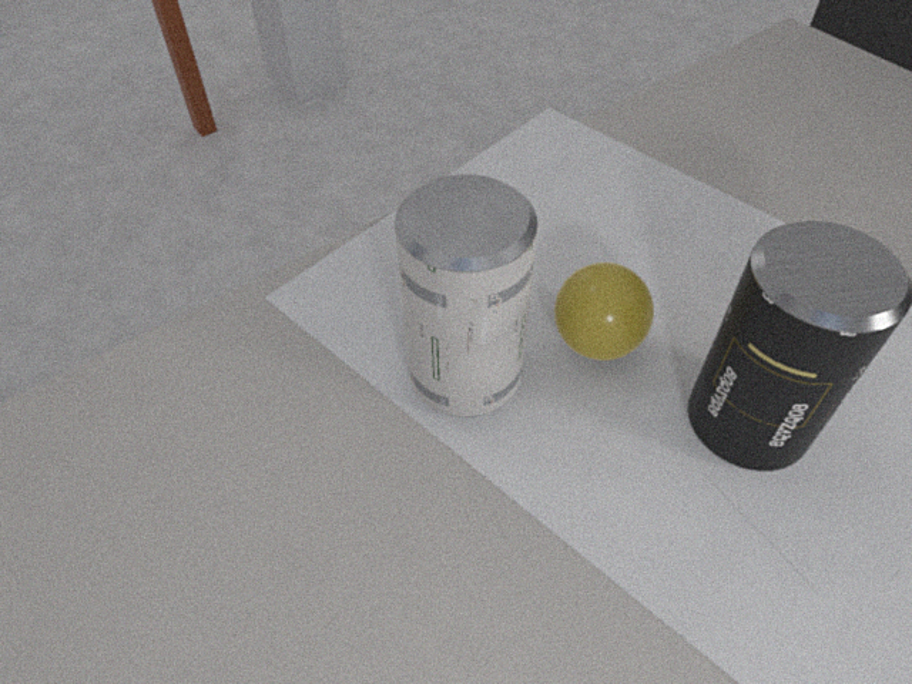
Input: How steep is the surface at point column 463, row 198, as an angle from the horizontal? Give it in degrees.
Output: 0
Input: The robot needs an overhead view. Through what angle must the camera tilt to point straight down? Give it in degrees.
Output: 39
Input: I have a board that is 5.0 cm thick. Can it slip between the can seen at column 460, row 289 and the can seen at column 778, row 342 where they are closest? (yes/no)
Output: Yes
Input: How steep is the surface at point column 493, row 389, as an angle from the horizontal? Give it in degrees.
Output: 90
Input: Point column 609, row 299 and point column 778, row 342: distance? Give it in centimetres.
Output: 10.0
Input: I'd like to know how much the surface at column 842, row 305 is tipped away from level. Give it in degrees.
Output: 0
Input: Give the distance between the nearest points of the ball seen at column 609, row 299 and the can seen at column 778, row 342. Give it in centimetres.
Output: 3.5
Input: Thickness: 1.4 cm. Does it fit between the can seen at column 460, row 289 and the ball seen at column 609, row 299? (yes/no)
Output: Yes
